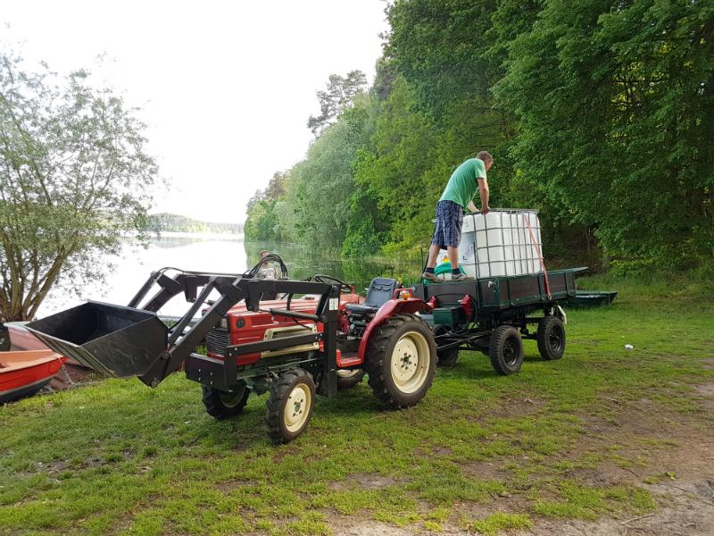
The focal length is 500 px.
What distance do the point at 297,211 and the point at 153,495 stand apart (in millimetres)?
48833

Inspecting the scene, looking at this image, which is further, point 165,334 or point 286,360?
point 286,360

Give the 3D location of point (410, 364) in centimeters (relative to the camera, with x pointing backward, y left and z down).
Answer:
(-553, -59, 107)

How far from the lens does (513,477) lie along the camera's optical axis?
3.65 m

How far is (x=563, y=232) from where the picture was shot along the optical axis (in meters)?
23.8

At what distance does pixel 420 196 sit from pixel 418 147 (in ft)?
8.92

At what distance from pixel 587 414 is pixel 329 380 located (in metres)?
2.61

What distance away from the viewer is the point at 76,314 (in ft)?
13.5

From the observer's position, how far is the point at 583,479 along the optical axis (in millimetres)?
3607

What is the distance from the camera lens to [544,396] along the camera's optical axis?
5.70m

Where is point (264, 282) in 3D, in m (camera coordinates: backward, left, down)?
(-4.17, 0.77, 0.12)

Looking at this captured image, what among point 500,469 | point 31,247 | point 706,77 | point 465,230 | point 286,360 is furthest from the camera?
point 31,247

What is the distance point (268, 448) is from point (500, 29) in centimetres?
1537

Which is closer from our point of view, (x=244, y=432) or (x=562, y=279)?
(x=244, y=432)

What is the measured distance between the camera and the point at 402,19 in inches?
752

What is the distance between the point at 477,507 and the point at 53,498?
113 inches

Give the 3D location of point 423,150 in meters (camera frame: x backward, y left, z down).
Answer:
(-28.03, -3.71, -6.55)

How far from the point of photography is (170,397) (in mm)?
5949

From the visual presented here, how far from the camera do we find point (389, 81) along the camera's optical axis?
4366cm

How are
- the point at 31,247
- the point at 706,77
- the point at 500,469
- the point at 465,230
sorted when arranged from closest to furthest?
the point at 500,469 → the point at 465,230 → the point at 706,77 → the point at 31,247

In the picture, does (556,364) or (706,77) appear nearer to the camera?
(556,364)

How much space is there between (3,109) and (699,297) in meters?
18.3

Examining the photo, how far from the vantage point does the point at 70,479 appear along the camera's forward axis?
3.79m
